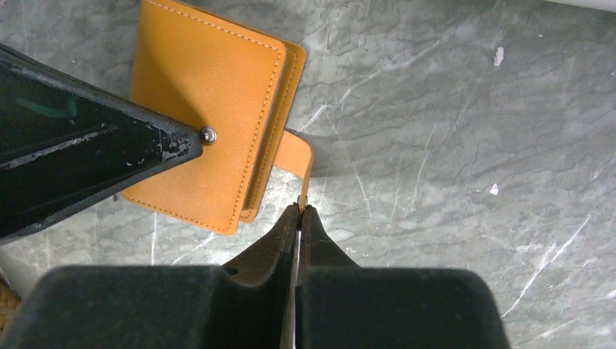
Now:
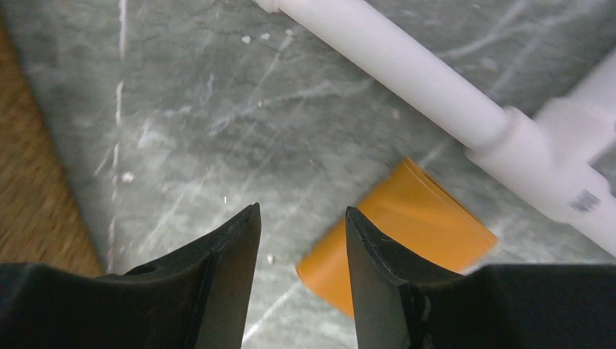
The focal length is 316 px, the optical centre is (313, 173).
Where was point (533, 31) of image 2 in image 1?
out of view
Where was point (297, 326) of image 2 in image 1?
hidden
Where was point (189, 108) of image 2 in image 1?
out of view
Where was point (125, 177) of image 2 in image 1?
out of view
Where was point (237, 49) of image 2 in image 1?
out of view
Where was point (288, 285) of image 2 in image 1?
[148, 220]
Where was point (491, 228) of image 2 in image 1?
[304, 43]
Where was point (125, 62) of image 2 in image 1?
out of view
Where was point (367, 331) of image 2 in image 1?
on the gripper
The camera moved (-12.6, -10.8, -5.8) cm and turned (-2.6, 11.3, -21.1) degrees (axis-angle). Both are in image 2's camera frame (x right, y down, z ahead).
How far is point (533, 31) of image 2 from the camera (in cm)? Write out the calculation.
Same point in image 1: out of view, so can't triangulate
Depth ≈ 16.1 cm
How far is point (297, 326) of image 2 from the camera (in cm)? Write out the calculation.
Same point in image 1: hidden, so can't triangulate
Depth ≈ 24.8 cm
